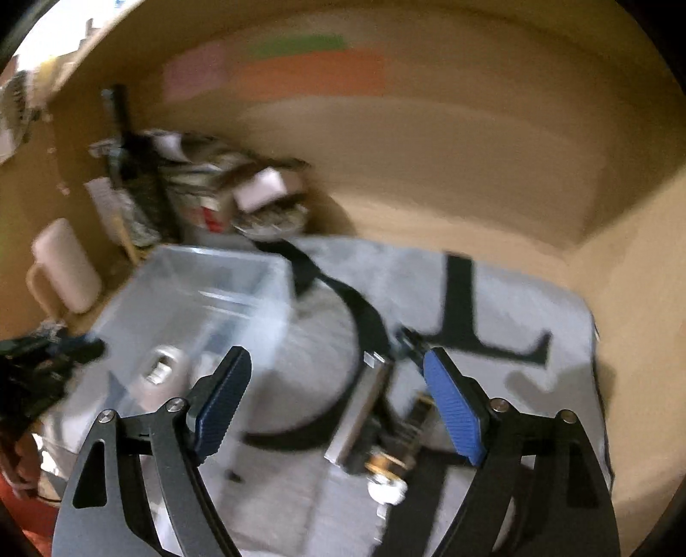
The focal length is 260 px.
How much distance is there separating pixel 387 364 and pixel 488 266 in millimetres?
203

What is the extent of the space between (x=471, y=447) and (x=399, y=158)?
33.0 centimetres

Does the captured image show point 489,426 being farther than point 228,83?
No

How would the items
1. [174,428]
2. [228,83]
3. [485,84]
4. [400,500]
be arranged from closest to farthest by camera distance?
1. [174,428]
2. [400,500]
3. [485,84]
4. [228,83]

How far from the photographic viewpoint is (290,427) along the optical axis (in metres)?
0.193

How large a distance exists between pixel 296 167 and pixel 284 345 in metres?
0.251

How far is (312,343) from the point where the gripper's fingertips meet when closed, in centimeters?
12.9

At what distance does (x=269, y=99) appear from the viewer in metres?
0.298

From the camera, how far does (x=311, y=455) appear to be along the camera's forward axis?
17.6 centimetres

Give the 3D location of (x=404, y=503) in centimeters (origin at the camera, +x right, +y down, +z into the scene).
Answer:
(5.1, 16.3, 14.3)

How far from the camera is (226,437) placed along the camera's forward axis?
0.599ft

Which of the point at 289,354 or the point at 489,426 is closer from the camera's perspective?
the point at 489,426

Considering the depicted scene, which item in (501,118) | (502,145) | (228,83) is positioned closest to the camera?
(501,118)

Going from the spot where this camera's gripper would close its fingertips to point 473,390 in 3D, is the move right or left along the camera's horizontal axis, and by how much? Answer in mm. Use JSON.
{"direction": "right", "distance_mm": 46}

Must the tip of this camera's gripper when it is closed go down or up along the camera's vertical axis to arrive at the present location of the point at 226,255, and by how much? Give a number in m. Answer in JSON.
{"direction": "up", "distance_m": 0.064}

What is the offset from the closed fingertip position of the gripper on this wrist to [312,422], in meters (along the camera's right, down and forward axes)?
(-0.021, 0.077, 0.068)

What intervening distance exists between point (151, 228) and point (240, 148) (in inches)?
7.42

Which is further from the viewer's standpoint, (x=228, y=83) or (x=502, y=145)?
(x=228, y=83)

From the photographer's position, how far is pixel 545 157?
8.96 inches

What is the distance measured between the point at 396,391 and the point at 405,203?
0.826 feet

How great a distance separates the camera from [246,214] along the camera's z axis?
34.5cm

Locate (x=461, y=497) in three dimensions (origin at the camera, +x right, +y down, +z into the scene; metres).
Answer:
(0.097, 0.165, 0.138)

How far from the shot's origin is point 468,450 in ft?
0.206

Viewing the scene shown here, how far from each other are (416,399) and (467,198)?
0.864 ft

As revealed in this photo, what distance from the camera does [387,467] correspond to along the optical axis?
155 millimetres

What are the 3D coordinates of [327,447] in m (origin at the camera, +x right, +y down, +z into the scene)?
(-0.007, 0.124, 0.175)

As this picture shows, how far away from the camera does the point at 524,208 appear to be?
0.285 metres
